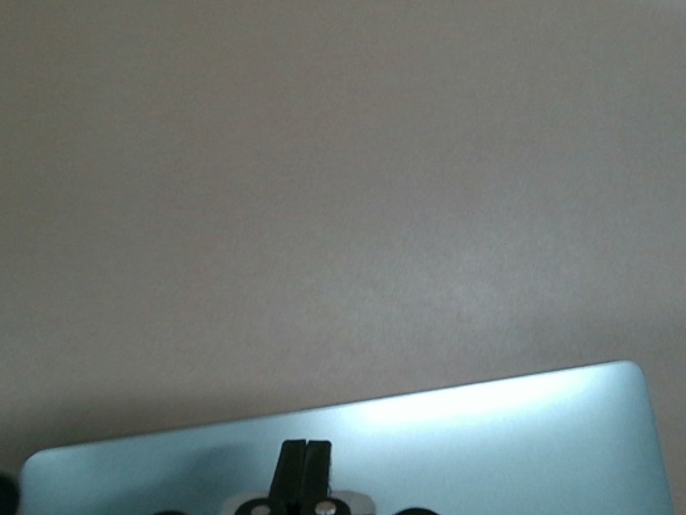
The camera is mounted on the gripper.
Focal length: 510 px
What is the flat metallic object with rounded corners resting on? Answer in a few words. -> A plain, brownish-grey surface
Tell which is farther away: the lid at pixel (507, 457) or point (669, 227). -> Point (669, 227).
Can you tell how far point (165, 188) is from the camera? -> Around 26 cm.
what depth is point (351, 57) at -> Around 29 cm.
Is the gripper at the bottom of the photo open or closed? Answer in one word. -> Closed
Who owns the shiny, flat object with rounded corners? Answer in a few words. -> Can't tell from the photo
